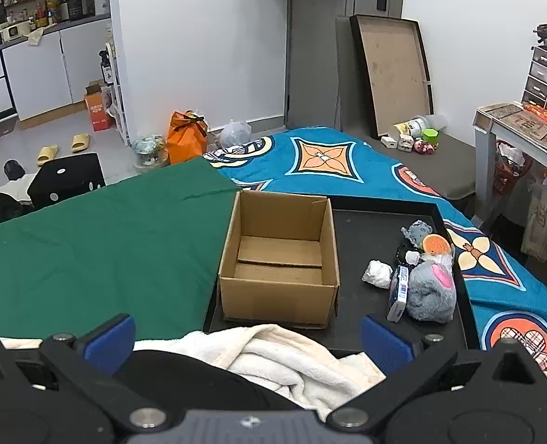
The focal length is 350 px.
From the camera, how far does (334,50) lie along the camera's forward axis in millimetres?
1452

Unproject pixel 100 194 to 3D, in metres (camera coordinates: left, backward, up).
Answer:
(0.385, -0.704, 0.064)

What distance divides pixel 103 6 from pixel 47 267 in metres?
2.521

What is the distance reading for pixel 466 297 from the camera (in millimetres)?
467

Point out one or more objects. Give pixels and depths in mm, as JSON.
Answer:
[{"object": "cream fleece blanket", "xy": [281, 356], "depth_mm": 360}, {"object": "open cardboard box", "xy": [279, 291], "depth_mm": 399}, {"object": "green cloth", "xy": [67, 250], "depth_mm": 571}]

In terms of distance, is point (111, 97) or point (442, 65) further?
point (111, 97)

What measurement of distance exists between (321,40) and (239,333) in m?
1.531

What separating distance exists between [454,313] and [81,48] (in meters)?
2.674

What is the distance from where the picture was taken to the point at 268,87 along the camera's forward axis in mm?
1821

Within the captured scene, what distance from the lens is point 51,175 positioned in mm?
1157

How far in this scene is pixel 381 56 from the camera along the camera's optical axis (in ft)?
3.206

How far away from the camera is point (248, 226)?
1.858 feet

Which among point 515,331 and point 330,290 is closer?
point 330,290

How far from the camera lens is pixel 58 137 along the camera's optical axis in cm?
194.4

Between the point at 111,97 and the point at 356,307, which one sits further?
the point at 111,97

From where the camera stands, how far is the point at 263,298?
1.341 feet

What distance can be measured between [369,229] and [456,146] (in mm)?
636

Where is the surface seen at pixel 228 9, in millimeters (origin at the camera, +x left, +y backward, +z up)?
(199, -1438, 1029)
